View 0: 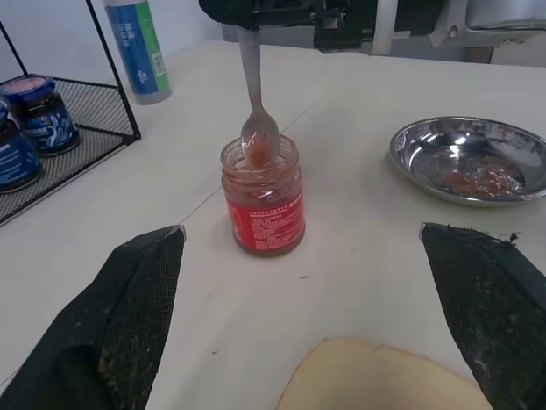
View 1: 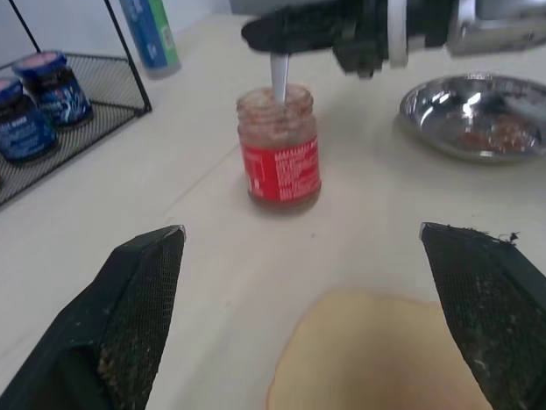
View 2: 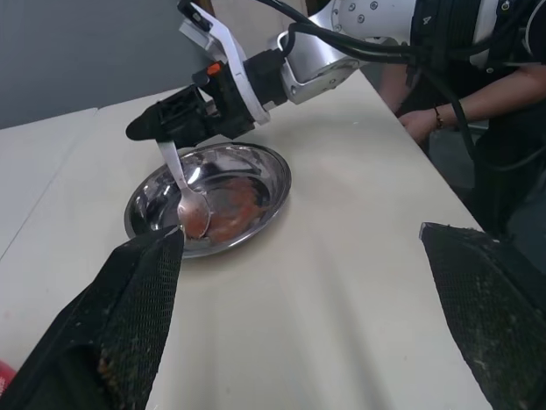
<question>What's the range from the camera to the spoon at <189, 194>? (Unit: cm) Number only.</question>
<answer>30.0</answer>
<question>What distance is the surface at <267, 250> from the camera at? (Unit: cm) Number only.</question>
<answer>25.7</answer>
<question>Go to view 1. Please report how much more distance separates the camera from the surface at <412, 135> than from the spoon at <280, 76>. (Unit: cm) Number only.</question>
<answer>8.3</answer>
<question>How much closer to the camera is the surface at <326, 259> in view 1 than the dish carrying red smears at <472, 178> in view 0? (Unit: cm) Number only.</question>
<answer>7.8</answer>
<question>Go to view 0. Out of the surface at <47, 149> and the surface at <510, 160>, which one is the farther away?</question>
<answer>surface at <47, 149></answer>
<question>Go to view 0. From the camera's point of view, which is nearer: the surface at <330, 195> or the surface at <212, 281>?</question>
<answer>surface at <212, 281></answer>
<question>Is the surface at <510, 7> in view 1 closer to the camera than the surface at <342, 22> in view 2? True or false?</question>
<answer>true</answer>
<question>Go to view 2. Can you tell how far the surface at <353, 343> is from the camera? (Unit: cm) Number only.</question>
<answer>19.2</answer>
